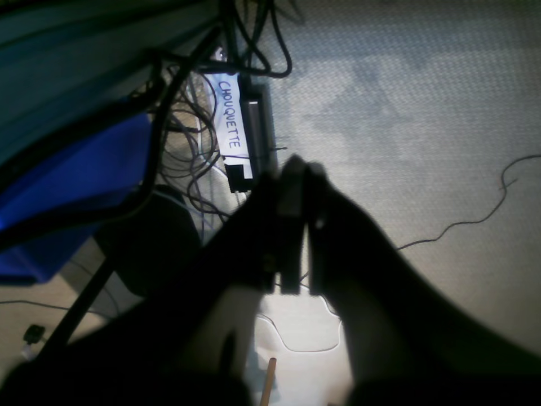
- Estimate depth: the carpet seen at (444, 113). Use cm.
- 61.7 cm
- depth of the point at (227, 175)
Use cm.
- 73.3 cm
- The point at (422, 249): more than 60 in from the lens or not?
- Nope
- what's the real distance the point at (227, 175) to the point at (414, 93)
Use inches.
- 17.4 in
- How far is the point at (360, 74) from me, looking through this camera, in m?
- 0.591 m
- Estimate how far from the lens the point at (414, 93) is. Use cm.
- 60.2 cm
